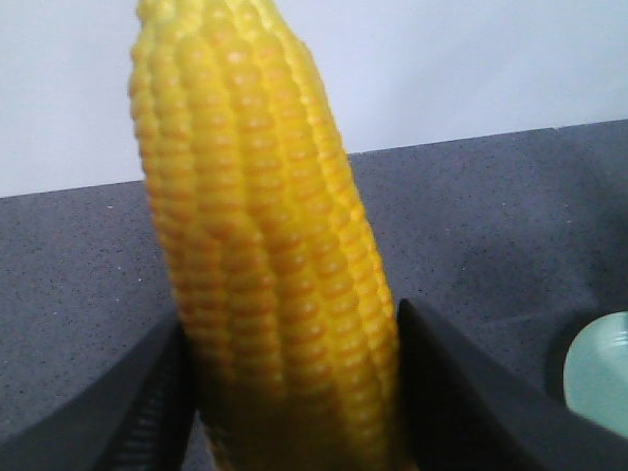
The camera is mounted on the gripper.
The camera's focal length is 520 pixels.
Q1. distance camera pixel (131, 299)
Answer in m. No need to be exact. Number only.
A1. 0.49

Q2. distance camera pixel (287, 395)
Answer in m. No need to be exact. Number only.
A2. 0.10

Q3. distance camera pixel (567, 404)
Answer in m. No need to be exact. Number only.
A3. 0.45

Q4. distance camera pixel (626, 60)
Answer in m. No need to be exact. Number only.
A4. 0.64

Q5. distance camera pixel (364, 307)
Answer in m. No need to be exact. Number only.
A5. 0.10

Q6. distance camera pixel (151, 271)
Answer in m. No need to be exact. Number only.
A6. 0.51

